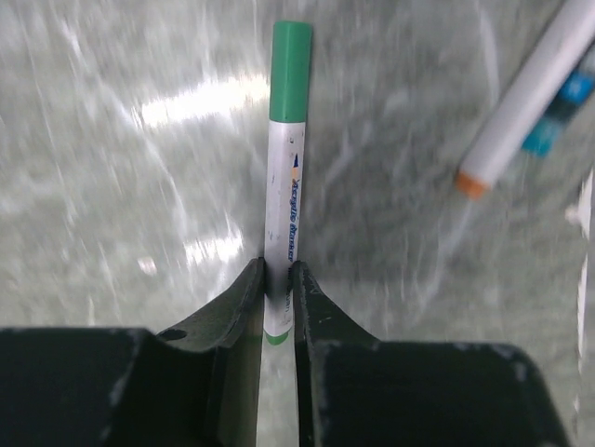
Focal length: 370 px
(1) Looking at this photo, what's the depth of the point at (545, 196), in centimetres?
Solution: Roughly 13.9 cm
(2) Estimate depth: the point at (72, 206). I need it in centimetres.
Solution: Roughly 14.6 cm
(3) How far away does the point at (511, 110) sit from the point where this was shot, in centimetres?
Solution: Roughly 12.2 cm
(4) Estimate how far from the lens the green marker at (281, 214) is. I need it in centimetres.
Solution: Roughly 13.3 cm
(5) I'd like to know the distance between the point at (545, 196) and the green marker at (281, 214). I need it in centimetres.
Solution: Roughly 10.2 cm
(6) Give the depth of the point at (574, 209) relative to the camera. I need it in centimetres.
Solution: Roughly 14.0 cm
